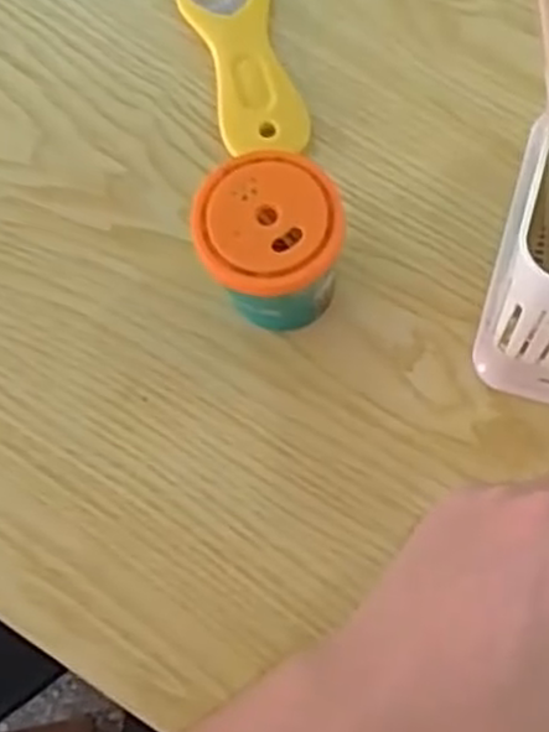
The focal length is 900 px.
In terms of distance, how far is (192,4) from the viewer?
1.522ft

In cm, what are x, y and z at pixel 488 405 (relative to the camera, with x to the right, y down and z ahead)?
(9.7, 1.8, 39.5)

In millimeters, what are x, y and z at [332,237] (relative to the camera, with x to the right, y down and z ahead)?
(23, -51, 354)

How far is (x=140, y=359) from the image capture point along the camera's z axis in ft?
1.367

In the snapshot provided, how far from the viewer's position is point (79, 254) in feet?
1.430

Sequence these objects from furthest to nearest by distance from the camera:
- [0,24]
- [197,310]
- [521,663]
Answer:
1. [0,24]
2. [197,310]
3. [521,663]

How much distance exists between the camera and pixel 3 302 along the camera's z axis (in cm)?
43.2

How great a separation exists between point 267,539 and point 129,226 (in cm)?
16.3

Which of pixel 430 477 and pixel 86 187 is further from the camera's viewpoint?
pixel 86 187

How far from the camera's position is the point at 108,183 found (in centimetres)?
44.4

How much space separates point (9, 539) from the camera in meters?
0.399

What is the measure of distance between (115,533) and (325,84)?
0.784 ft

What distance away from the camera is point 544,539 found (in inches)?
10.95

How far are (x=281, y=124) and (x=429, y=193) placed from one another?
8.0 centimetres

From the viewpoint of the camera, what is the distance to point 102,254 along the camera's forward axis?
43.4cm

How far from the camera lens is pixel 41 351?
0.421 meters

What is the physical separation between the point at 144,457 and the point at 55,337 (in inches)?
2.80

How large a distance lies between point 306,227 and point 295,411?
0.292ft

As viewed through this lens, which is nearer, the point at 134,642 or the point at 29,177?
the point at 134,642

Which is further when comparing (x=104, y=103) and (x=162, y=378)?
(x=104, y=103)

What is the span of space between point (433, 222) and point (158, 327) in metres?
0.139

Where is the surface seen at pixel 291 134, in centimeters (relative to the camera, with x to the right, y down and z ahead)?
(0.9, -11.3, 43.9)

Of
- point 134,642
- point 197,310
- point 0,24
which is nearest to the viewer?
point 134,642
